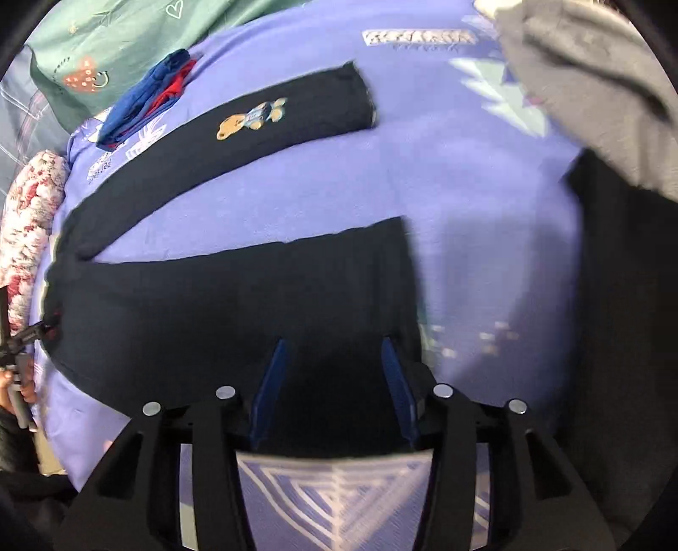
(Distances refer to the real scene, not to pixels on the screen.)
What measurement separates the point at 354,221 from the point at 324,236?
0.79 inches

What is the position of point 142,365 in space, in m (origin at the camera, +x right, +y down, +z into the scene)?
(-0.153, 0.070, 0.156)

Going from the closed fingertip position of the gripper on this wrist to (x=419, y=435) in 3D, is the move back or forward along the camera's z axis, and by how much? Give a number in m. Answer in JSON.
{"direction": "back", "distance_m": 0.065}

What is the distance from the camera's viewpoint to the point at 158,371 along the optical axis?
15.1cm

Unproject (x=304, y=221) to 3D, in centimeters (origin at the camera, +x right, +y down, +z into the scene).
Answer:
(-2.0, -3.6, 16.6)

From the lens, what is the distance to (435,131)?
170mm

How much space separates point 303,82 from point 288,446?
0.326 metres

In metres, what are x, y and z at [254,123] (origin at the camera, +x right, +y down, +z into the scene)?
(-0.080, -0.151, 0.218)

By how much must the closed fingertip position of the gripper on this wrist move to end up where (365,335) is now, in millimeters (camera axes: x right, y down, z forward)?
(14, -6, 2)

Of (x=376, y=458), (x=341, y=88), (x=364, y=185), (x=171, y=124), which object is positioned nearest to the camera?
(x=376, y=458)

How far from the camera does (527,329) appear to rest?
109 mm

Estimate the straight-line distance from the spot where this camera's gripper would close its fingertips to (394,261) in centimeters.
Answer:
5.6

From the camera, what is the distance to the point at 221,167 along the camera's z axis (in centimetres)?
21.1

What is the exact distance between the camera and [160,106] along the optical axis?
0.303 meters

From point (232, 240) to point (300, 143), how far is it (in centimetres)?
9.9

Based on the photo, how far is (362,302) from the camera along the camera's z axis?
0.137 m

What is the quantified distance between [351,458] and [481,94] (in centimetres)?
31.4

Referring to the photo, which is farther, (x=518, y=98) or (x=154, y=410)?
(x=518, y=98)

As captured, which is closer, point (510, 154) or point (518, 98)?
point (510, 154)

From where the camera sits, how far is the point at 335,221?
160 mm

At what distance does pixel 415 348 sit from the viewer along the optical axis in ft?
0.398

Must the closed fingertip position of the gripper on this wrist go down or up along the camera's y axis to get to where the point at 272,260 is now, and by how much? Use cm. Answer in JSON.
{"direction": "up", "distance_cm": 4.7}

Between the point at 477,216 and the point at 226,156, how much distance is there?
21.7 centimetres

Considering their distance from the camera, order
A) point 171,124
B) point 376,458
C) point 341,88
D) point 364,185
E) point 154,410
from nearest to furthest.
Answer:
point 154,410, point 376,458, point 364,185, point 341,88, point 171,124

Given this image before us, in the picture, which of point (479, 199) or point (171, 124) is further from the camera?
point (171, 124)

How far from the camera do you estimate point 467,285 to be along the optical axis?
126 millimetres

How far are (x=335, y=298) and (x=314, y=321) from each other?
17mm
